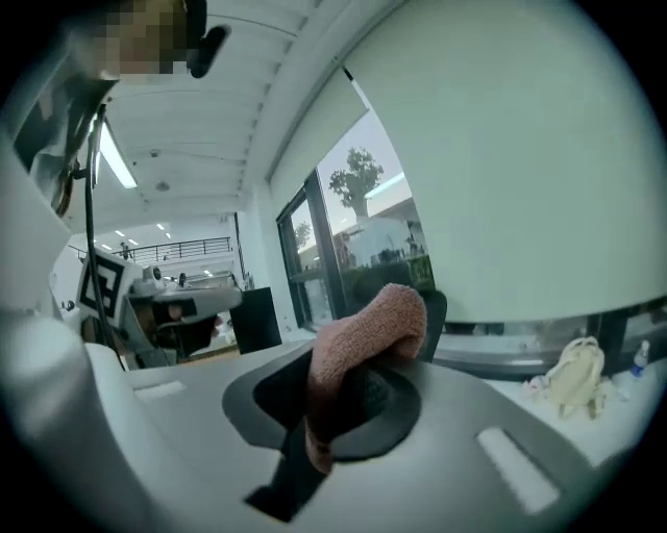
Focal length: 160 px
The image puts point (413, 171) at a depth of sixty centimetres.
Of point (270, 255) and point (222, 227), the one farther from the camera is point (222, 227).
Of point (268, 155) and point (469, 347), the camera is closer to point (469, 347).
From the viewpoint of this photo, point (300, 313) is two hundred eleven centimetres away.
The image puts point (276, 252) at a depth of two hundred eight centimetres.
